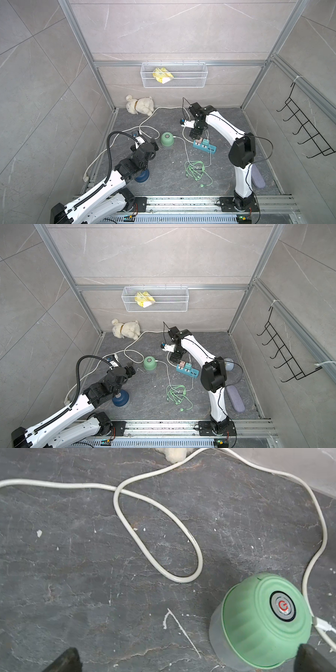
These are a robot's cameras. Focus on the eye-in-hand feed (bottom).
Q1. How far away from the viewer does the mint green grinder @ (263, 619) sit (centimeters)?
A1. Its depth is about 23.1 cm.

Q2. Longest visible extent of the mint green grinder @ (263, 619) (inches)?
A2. Estimated 4.8 in.

